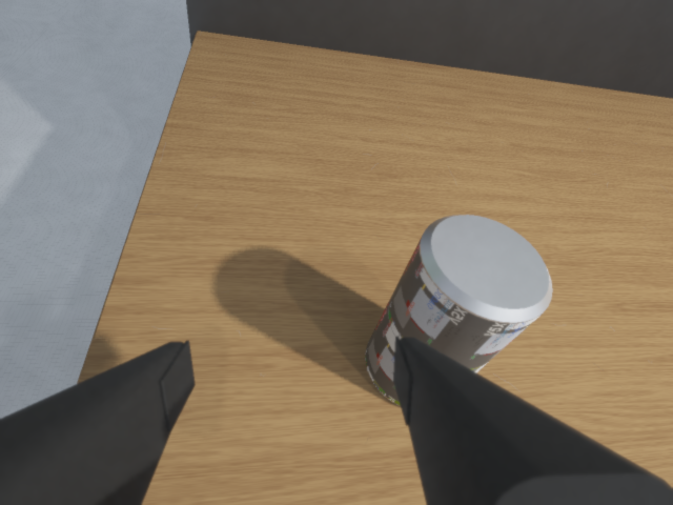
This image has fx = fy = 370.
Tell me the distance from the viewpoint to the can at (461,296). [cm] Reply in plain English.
From the viewpoint of this photo, the can at (461,296) is 16.2 cm away.
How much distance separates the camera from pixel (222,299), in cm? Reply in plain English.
Along the camera's viewing axis, pixel (222,299) is 27.8 cm out.
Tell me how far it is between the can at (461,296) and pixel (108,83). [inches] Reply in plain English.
As the crow flies, the can at (461,296) to pixel (108,83) is 74.6 in.
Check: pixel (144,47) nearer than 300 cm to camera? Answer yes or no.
yes
